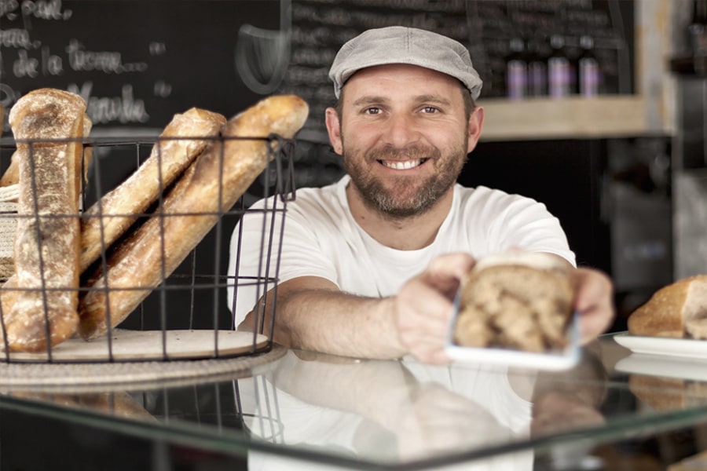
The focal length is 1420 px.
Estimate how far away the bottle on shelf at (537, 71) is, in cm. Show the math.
Edge pixels: (536, 41), (536, 97)
Physical size ≈ 12.1 cm
Size in pixels = 97 - 41 = 56 px
Distance = focal length · physical size / size in pixels = 1420 · 12.1 / 56 = 306.8 cm
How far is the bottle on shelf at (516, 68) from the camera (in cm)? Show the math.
Edge pixels: (517, 37), (517, 99)
Physical size ≈ 13.4 cm
Size in pixels = 99 - 37 = 62 px
Distance = focal length · physical size / size in pixels = 1420 · 13.4 / 62 = 306.9 cm
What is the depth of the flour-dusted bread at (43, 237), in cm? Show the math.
Edge pixels: (48, 88), (38, 351)
Physical size ≈ 20.3 cm
Size in pixels = √((48 - 38)² + (351 - 88)²) = 263 px
Distance = focal length · physical size / size in pixels = 1420 · 20.3 / 263 = 109.6 cm
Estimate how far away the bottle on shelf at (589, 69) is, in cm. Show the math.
Edge pixels: (588, 36), (588, 96)
Physical size ≈ 13.7 cm
Size in pixels = 96 - 36 = 60 px
Distance = focal length · physical size / size in pixels = 1420 · 13.7 / 60 = 324.2 cm
